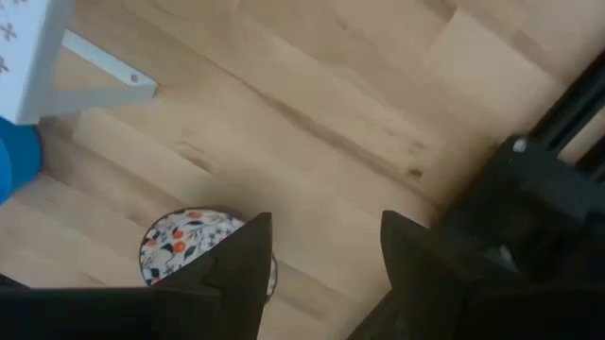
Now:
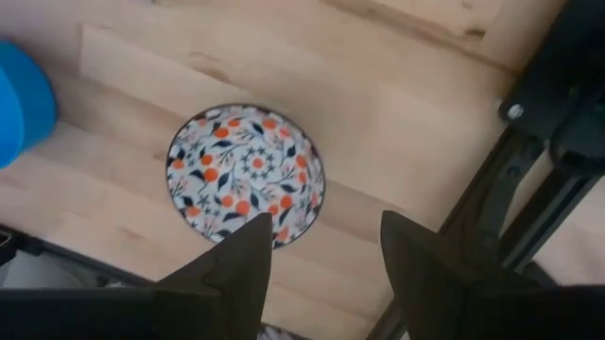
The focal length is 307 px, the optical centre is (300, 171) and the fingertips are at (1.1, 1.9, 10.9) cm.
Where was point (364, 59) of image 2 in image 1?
[325, 175]
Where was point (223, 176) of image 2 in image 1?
[190, 248]
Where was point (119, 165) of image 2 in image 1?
[93, 220]
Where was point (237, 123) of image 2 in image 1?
[211, 211]
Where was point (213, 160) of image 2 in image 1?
[183, 235]
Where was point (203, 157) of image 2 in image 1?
[175, 233]
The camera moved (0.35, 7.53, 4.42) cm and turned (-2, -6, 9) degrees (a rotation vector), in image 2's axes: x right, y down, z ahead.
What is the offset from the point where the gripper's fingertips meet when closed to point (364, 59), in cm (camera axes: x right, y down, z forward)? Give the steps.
Match in image 1: (325, 175)
Lens distortion: small
Without the rotation = (325, 175) rotated by (2, 6, -9) degrees = (357, 158)
Parallax in y = 158 - 59 = 99 px
Pixels from centre = 158 - 171 = -13 px
Depth = (focal length × move down - pixels from centre × move ahead) / parallax = (307 × 7.53 - (-13) × 4.42) / 99 = (2311.71 - (-57.46)) / 99 = 2369.17 / 99 = 23.9 cm
Right of the camera = (x - centre x) × depth / focal length = (364 - 300) × 23.9 / 307 = 5.0 cm
Down from the camera = (y - centre y) × depth / focal length = (59 - 171) × 23.9 / 307 = -8.7 cm
From the fingertips = (right, down, depth) - fingertips = (5.0, -8.7, 23.9) - (1.1, 1.9, 10.9) = (3.9, -10.6, 13.0) cm
If I closed now, would that point be between the fingertips? no
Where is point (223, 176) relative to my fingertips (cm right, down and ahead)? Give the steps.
Match in image 1: (190, 248)
Lens distortion: small
Without the rotation = (190, 248) rotated by (2, 6, -9) degrees = (238, 248)
Parallax in y = 248 - 176 = 72 px
Pixels from centre = 248 - 171 = 77 px
Depth = (focal length × move down - pixels from centre × move ahead) / parallax = (307 × 7.53 - 77 × 4.42) / 72 = (2311.71 - 340.34) / 72 = 1971.37 / 72 = 27.4 cm
Right of the camera = (x - centre x) × depth / focal length = (223 - 300) × 27.4 / 307 = -6.9 cm
Down from the camera = (y - centre y) × depth / focal length = (176 - 171) × 27.4 / 307 = 0.4 cm
From the fingertips = (right, down, depth) - fingertips = (-6.9, 0.4, 27.4) - (1.1, 1.9, 10.9) = (-8.0, -1.5, 16.5) cm
If I closed now, would that point be between the fingertips? no
